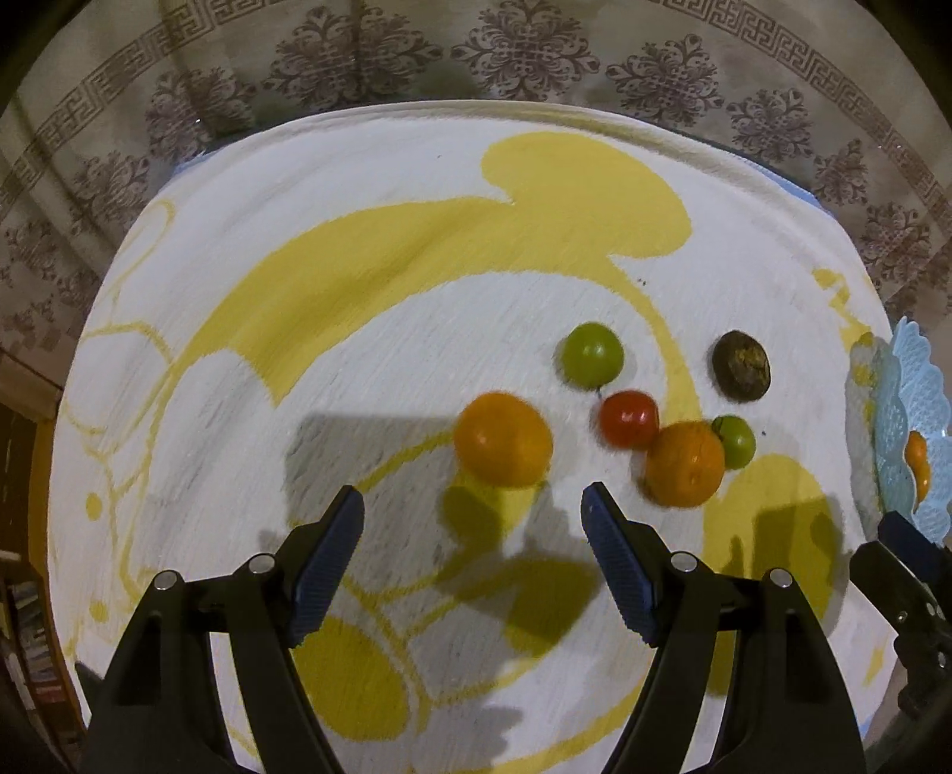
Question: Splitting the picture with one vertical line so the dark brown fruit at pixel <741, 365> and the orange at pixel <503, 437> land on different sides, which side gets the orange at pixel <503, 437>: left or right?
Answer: Left

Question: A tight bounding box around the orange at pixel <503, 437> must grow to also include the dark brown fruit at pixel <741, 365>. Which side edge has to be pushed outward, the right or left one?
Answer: Right

